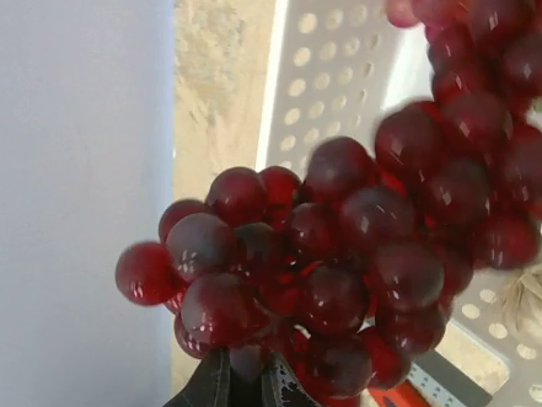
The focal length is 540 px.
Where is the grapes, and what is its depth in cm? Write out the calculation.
Location: (365, 236)
Endpoints: (342, 227), (412, 204)
Size in pixels = sqrt((412 - 342)^2 + (227 - 204)^2) = 74 px
Real size ≈ 1.9 cm
Distance = focal length * real size / size in pixels = 540 * 1.9 / 74 = 13.9 cm
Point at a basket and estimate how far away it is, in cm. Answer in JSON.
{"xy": [316, 76], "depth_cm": 24.7}
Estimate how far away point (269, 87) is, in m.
0.238
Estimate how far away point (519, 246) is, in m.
0.146
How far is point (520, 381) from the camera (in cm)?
22.8
